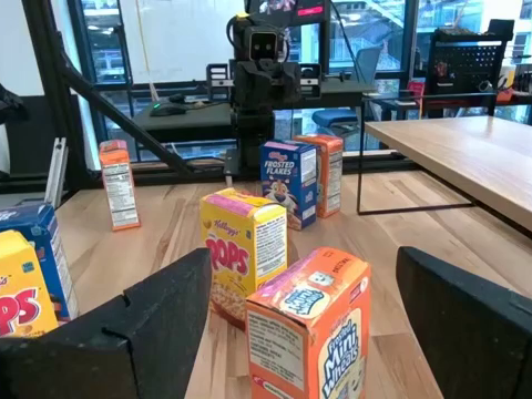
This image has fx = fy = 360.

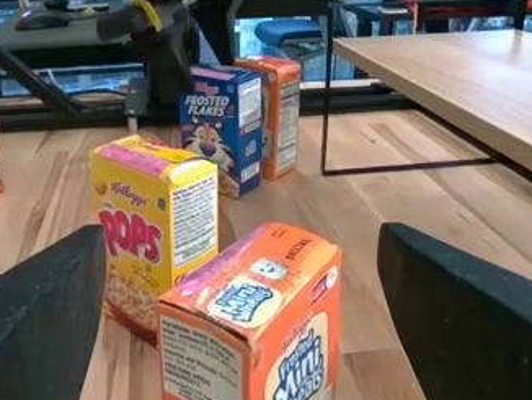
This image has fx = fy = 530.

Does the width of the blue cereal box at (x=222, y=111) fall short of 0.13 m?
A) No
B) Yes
B)
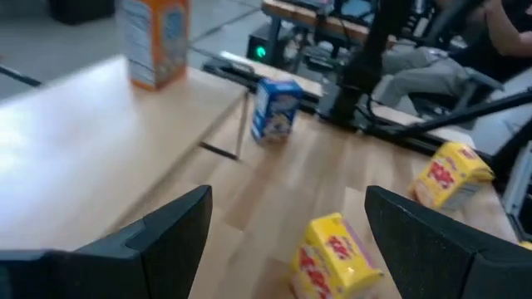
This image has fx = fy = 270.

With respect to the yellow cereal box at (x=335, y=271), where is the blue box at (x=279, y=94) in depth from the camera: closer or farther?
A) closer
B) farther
B)
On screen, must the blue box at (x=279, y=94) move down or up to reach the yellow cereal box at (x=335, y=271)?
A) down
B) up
A)
